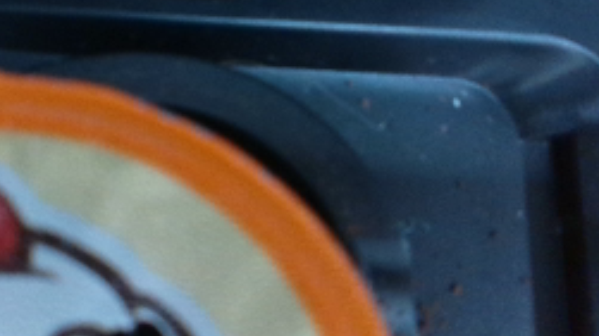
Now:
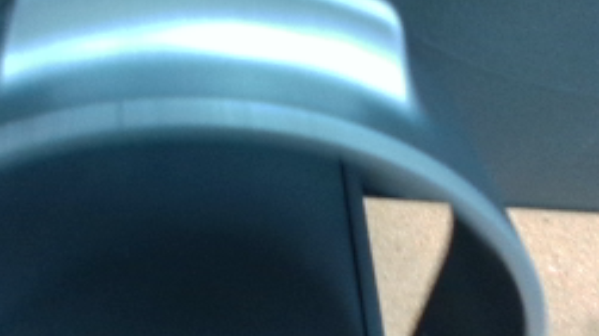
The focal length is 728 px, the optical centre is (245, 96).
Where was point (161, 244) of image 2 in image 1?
out of view
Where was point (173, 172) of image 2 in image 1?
out of view
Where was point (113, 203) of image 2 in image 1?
out of view
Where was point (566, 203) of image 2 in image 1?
out of view
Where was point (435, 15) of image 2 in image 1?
out of view
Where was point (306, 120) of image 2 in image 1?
moved
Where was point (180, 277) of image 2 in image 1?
out of view
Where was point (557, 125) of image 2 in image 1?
out of view
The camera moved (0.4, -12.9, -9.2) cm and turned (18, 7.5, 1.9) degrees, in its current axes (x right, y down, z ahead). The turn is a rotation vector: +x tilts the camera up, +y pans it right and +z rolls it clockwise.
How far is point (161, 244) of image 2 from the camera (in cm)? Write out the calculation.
Match in image 1: out of view, so can't triangulate
Depth by eye ~ 20.0 cm
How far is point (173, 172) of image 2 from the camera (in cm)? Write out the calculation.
Match in image 1: out of view, so can't triangulate
Depth by eye ~ 21.4 cm
